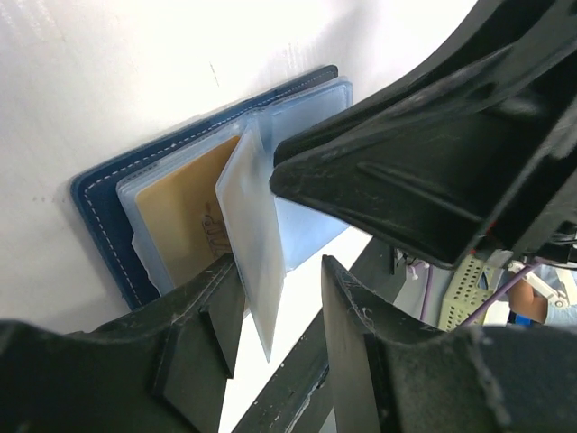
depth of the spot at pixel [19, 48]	0.090m
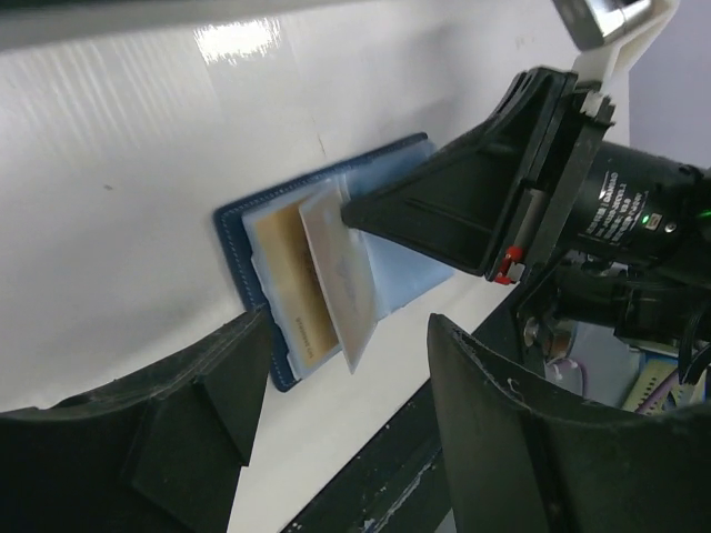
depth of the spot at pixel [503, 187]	0.212m
